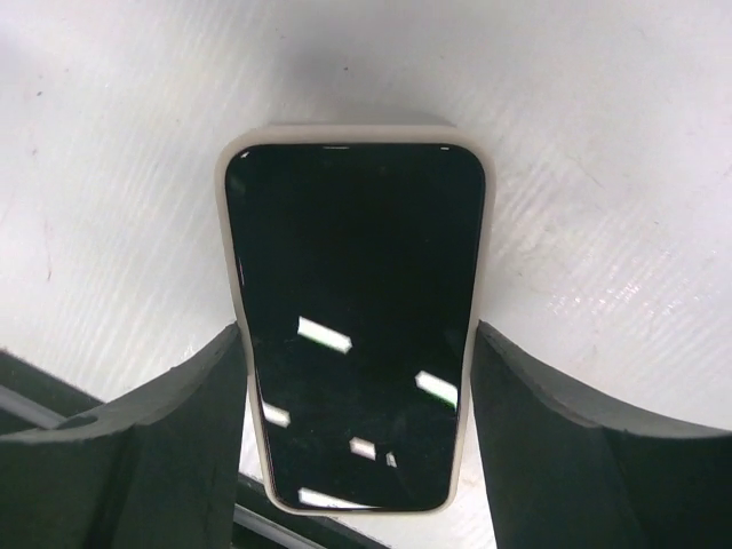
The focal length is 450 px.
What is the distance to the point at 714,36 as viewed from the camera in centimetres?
12.7

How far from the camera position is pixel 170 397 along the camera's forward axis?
87mm

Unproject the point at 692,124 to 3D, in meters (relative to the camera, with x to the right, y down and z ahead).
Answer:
(0.099, -0.048, 0.135)

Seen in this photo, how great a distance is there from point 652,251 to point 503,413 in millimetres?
90

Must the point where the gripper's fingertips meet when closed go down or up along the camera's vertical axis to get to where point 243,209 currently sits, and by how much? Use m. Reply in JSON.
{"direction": "up", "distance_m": 0.038}

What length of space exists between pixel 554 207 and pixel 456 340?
0.177ft

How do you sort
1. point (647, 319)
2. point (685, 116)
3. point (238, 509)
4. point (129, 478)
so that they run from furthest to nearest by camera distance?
point (647, 319), point (685, 116), point (238, 509), point (129, 478)

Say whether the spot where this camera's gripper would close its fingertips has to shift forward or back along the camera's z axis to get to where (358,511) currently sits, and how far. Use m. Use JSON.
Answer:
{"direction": "forward", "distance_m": 0.021}

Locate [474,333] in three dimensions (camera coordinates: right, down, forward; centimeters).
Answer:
(3.2, 1.6, 13.2)

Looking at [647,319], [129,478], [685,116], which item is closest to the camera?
[129,478]

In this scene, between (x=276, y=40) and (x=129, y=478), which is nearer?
(x=129, y=478)

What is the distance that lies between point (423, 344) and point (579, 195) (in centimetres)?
7.0

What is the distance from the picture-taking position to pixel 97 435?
61 millimetres

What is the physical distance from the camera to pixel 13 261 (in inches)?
6.29

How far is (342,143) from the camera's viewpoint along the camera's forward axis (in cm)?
12.5

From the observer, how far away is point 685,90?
0.433 feet

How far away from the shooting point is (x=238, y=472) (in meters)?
0.112

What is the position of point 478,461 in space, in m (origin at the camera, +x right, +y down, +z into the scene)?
(0.046, 0.074, 0.182)

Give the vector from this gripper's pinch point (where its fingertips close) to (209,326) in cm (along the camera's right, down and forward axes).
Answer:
(-5.7, 0.0, 1.6)

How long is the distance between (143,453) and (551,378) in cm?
7.9

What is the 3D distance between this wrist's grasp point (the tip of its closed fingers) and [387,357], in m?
0.012

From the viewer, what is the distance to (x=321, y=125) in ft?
0.431

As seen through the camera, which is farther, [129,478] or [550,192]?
[550,192]

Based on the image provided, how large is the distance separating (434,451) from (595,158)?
0.115 metres

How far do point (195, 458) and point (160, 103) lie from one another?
109 millimetres

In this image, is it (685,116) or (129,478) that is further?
(685,116)

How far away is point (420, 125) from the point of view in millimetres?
131
